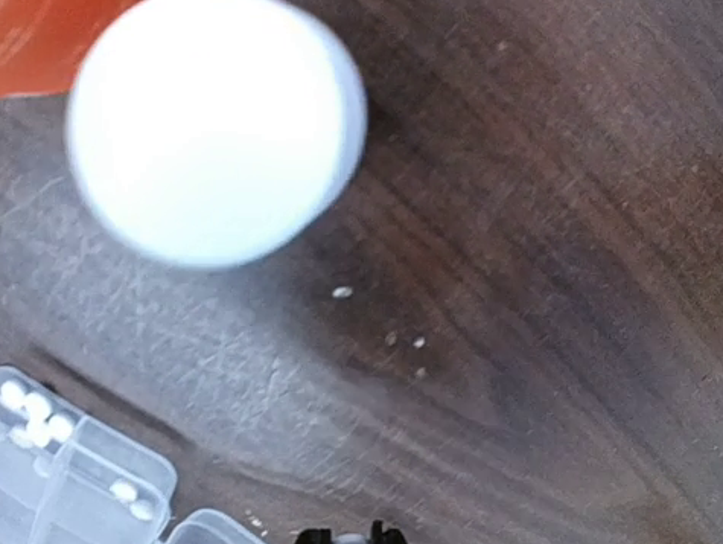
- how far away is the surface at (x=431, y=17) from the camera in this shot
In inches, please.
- Roughly 3.8 inches
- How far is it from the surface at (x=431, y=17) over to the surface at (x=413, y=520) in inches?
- Roughly 5.1 inches
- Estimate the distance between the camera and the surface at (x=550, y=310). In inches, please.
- Roughly 4.6 inches
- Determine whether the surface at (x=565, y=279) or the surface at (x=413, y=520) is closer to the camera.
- The surface at (x=565, y=279)
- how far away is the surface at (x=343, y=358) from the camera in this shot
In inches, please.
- Roughly 4.7 inches
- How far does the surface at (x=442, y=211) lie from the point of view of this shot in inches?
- Roughly 4.3 inches
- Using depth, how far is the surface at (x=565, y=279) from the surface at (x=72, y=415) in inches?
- Roughly 5.2 inches
